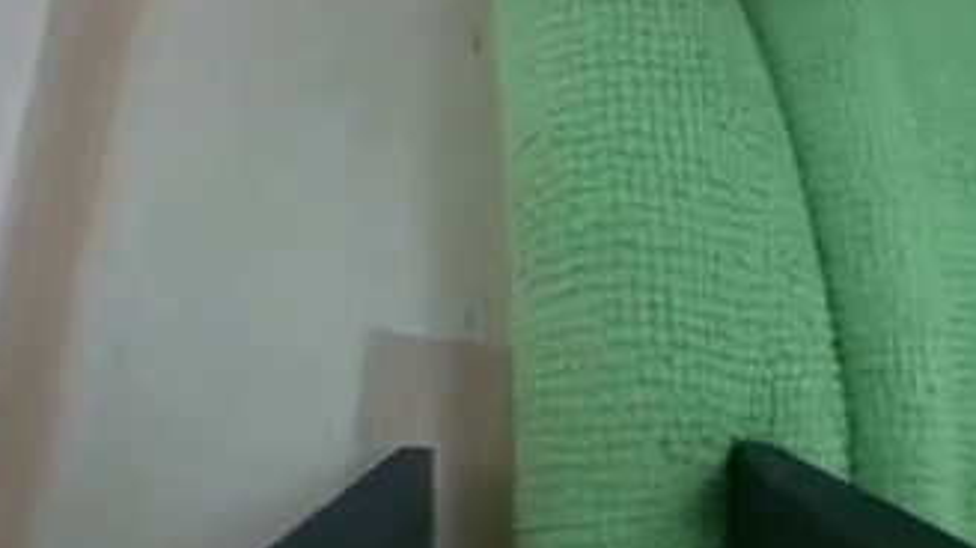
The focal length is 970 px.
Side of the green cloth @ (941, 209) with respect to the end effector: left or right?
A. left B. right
B
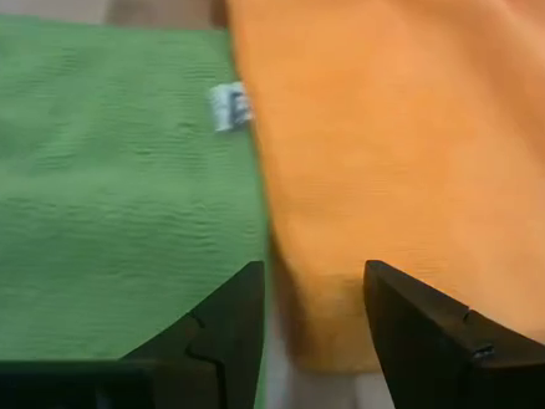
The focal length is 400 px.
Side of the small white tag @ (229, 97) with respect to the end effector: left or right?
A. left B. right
A
